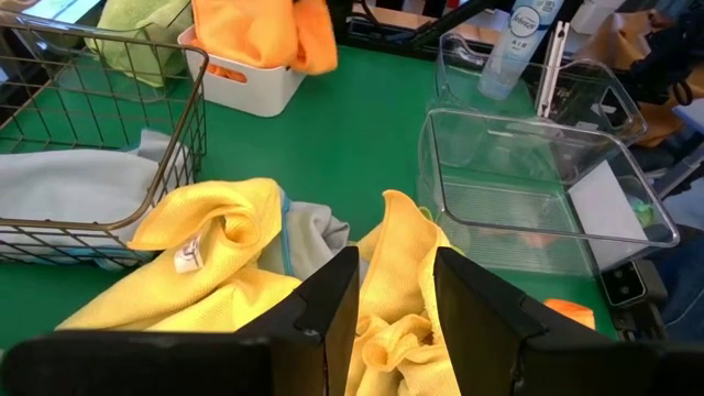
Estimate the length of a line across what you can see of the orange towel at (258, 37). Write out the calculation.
Real size ≈ 17.4 cm
Endpoints: (197, 37), (333, 37)
Size in pixels = 333 − 197 = 136 px
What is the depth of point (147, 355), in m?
0.04
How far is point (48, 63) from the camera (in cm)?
44.1
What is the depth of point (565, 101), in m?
0.57
